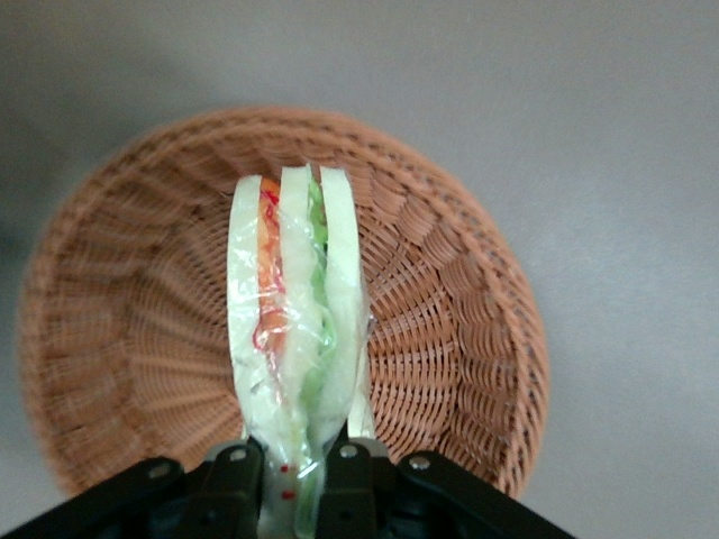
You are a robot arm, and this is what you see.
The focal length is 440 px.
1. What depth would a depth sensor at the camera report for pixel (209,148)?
Somewhere near 8.8 in.
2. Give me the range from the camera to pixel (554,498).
Roughly 11.3 in.
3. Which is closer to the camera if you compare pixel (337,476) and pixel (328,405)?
Pixel (337,476) is closer.
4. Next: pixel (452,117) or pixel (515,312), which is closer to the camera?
Pixel (515,312) is closer to the camera.
